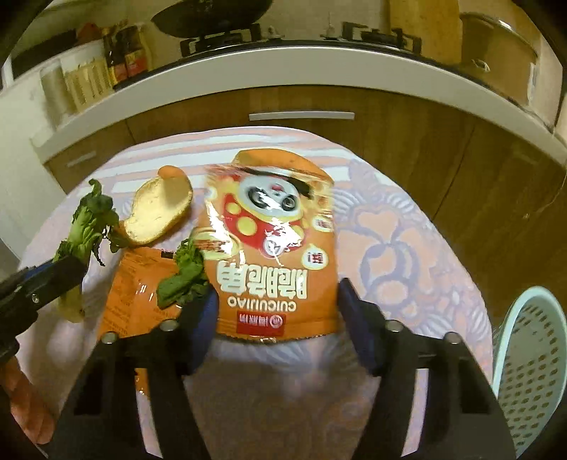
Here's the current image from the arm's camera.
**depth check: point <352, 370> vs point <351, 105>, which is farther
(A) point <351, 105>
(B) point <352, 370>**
(A) point <351, 105>

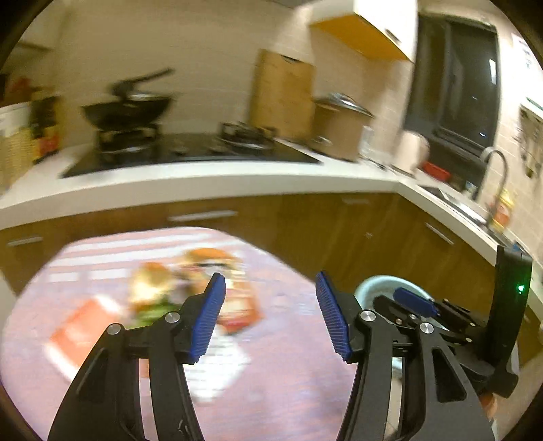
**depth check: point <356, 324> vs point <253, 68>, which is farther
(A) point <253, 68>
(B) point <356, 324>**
(A) point <253, 68>

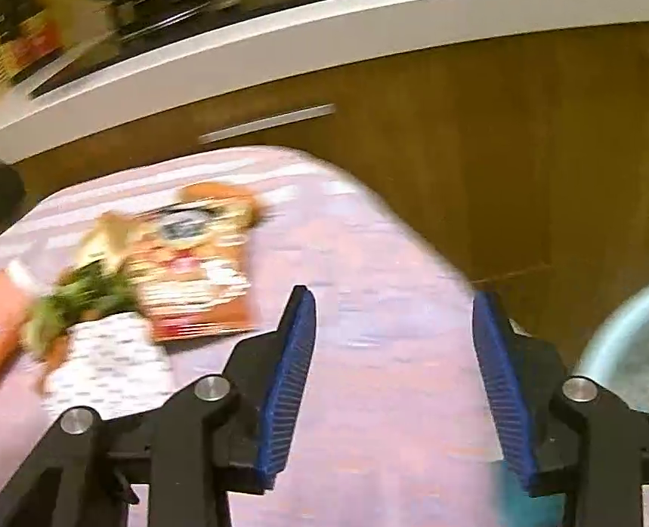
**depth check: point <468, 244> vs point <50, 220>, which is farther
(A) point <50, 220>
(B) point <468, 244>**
(B) point <468, 244>

